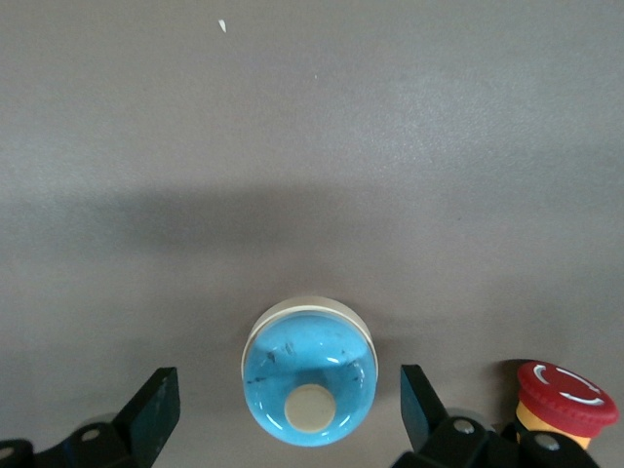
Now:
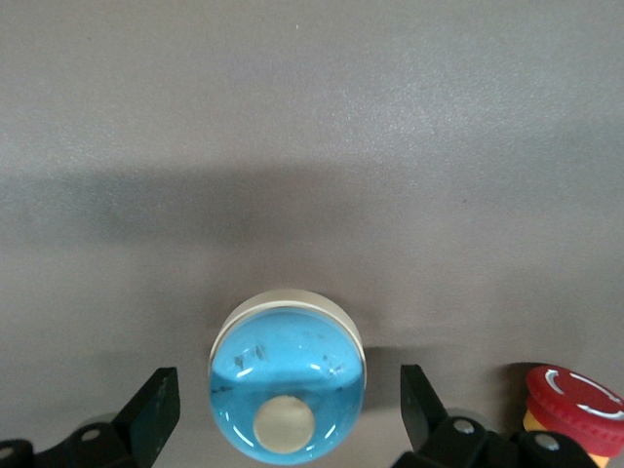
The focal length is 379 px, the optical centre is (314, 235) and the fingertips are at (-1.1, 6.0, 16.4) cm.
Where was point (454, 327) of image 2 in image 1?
[453, 327]
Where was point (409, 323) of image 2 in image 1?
[413, 324]
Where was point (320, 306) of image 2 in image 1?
[337, 310]
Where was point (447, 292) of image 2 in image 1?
[446, 298]
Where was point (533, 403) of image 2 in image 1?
[523, 393]
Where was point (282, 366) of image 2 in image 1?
[307, 360]
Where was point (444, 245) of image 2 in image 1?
[442, 256]
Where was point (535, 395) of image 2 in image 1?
[524, 385]
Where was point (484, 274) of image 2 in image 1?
[478, 281]
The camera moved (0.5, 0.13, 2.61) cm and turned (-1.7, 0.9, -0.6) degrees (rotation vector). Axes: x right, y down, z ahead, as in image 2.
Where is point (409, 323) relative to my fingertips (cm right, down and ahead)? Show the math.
Match in image 1: (413, 324)
Lens distortion: small
Corrected for the turn = (413, 324) rotated by (1.7, -0.9, 0.6) degrees = (405, 313)
Disparity in y = 313 - 323 = -10 px
Pixels from centre = 313 - 235 = 78 px
Depth = (focal length × move down - pixels from centre × move ahead) / disparity = (379 × 0.13 - 78 × 2.61) / (-10) = (49.27 - 203.58) / (-10) = -154.31 / (-10) = 15.4 cm
Right of the camera = (x - centre x) × depth / focal length = (409 - 314) × 15.4 / 379 = 3.9 cm
Down from the camera = (y - centre y) × depth / focal length = (323 - 235) × 15.4 / 379 = 3.6 cm
Offset = (right, down, depth) - fingertips = (3.9, 3.6, 15.4) - (-1.1, 6.0, 16.4) = (5.0, -2.4, -1.0) cm
Would closing now pinch that exact spot? no
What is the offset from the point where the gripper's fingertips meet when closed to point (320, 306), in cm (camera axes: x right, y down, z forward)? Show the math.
Match in image 1: (337, 310)
Lens distortion: small
Corrected for the turn = (337, 310) rotated by (1.7, -0.9, 0.6) degrees = (330, 299)
Disparity in x = 330 - 320 = 10 px
Pixels from centre = 330 - 314 = 16 px
Depth = (focal length × move right - pixels from centre × move ahead) / disparity = (379 × 0.5 - 16 × 2.61) / 10 = (189.5 - 41.76) / 10 = 147.74 / 10 = 14.8 cm
Right of the camera = (x - centre x) × depth / focal length = (320 - 314) × 14.8 / 379 = 0.2 cm
Down from the camera = (y - centre y) × depth / focal length = (306 - 235) × 14.8 / 379 = 2.8 cm
Offset = (right, down, depth) - fingertips = (0.2, 2.8, 14.8) - (-1.1, 6.0, 16.4) = (1.3, -3.2, -1.6) cm
Would closing now pinch that exact spot? no
